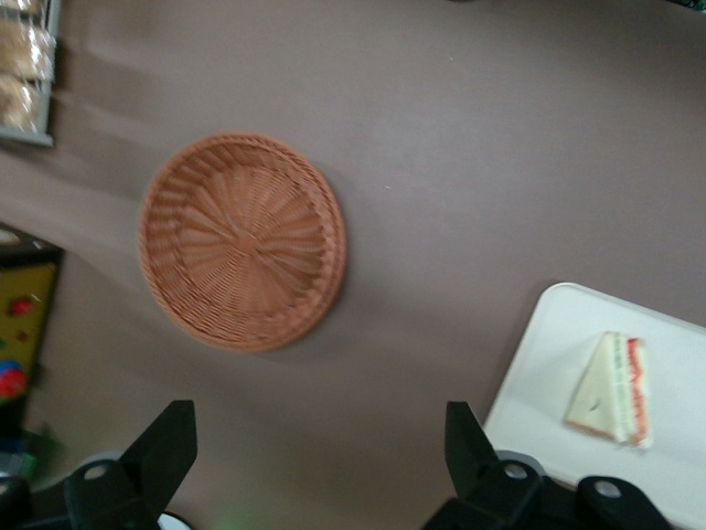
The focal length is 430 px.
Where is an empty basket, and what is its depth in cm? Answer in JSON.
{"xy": [244, 241], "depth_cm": 61.1}
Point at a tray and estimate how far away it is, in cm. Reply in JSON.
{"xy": [551, 353], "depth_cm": 58.3}
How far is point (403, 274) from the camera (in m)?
0.60
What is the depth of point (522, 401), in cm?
59.6
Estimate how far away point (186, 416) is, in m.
0.14
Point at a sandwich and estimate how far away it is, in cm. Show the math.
Location: (612, 390)
Opposite edges: (604, 437), (635, 338)
Span in the image = sqrt((635 - 604)**2 + (437 - 338)**2) = 104 px
Physical span ~ 14.4 cm
Depth = focal length * physical span / span in the image = 430 * 14.4 / 104 = 59.5 cm
